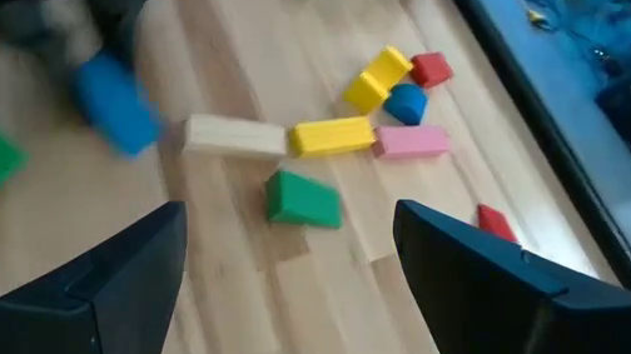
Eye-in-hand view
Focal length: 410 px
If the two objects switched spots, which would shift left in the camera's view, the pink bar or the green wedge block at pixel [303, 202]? The pink bar
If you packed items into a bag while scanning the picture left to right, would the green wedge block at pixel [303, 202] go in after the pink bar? No
